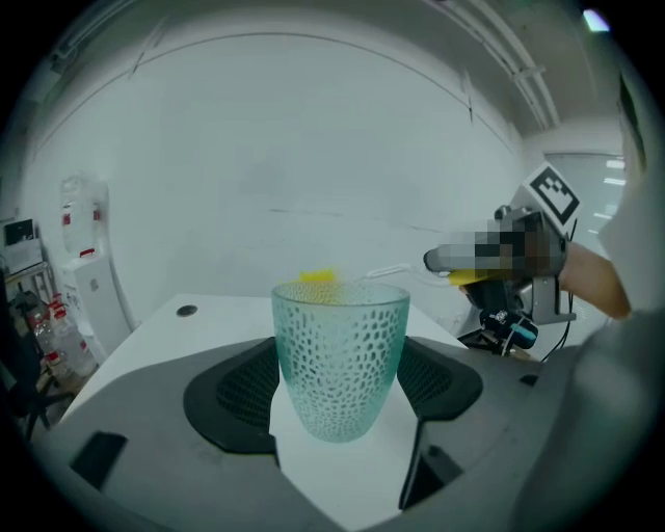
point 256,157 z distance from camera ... 558 mm.
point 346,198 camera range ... 703 mm.
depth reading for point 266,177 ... 594 mm.
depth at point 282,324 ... 64 mm.
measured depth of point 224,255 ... 634 mm.
